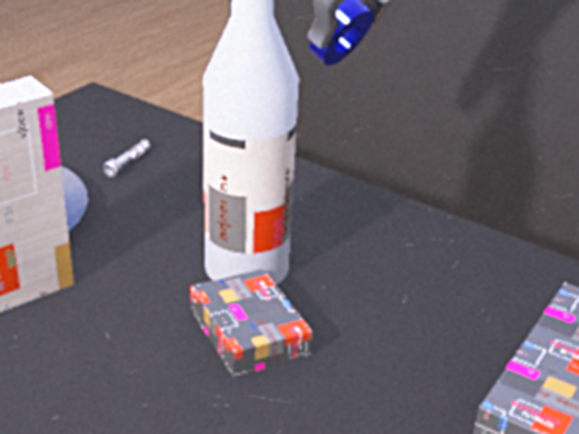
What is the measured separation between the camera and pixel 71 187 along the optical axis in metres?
0.89

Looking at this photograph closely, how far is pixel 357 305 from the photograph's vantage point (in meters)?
0.77

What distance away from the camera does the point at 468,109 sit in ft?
3.93

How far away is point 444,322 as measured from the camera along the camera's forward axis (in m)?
0.76

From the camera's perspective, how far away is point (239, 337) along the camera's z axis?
2.261 ft

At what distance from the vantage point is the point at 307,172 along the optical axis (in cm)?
96.7

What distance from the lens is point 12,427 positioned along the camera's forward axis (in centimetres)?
62.9

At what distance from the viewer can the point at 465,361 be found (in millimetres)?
721
